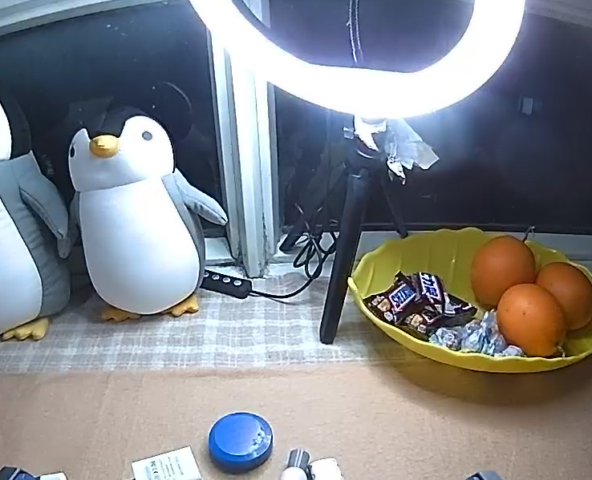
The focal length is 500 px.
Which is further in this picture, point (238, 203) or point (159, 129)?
point (238, 203)

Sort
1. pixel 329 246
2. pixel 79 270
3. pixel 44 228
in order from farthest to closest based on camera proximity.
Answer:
pixel 329 246 → pixel 79 270 → pixel 44 228

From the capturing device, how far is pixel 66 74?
0.50m

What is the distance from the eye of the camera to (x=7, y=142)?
0.44m

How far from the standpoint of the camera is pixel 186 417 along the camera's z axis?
1.301 feet

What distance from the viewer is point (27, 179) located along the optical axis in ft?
1.51

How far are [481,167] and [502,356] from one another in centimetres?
29.5

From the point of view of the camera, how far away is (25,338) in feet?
1.59

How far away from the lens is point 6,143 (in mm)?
439

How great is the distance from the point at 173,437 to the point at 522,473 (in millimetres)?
293

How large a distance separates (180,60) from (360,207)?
0.25 metres

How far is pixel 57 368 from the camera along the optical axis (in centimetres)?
44.8

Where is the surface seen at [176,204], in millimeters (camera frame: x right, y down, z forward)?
(-116, -36, 479)

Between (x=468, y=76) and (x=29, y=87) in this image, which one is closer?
(x=468, y=76)

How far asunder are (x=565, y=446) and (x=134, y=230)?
1.465 ft

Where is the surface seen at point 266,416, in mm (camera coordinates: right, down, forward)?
(-24, 148, 398)

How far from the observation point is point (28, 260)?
0.47m
